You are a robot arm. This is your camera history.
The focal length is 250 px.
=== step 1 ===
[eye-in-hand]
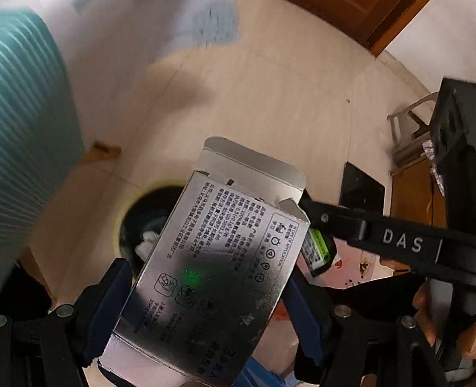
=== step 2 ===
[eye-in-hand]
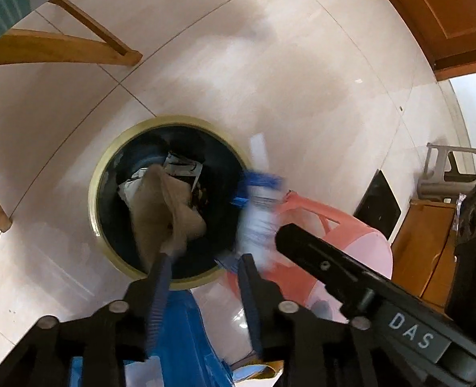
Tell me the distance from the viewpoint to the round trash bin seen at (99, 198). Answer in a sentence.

Along the camera's viewing axis, the round trash bin seen at (99, 198) is 31.3 centimetres out.

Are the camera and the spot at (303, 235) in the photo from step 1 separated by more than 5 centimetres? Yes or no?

Yes.

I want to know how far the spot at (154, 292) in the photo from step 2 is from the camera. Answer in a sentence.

The spot at (154, 292) in the photo from step 2 sits 8.9 centimetres from the camera.

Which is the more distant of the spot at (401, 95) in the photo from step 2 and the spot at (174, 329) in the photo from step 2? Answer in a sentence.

Looking at the spot at (401, 95) in the photo from step 2 and the spot at (174, 329) in the photo from step 2, the one further back is the spot at (401, 95) in the photo from step 2.

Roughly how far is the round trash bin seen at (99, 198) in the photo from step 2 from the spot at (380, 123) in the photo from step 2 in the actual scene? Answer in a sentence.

The estimated distance from the spot at (380, 123) in the photo from step 2 to the round trash bin seen at (99, 198) in the photo from step 2 is 101.4 centimetres.

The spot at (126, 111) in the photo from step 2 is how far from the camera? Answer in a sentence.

The distance from the camera to the spot at (126, 111) in the photo from step 2 is 55.4 centimetres.

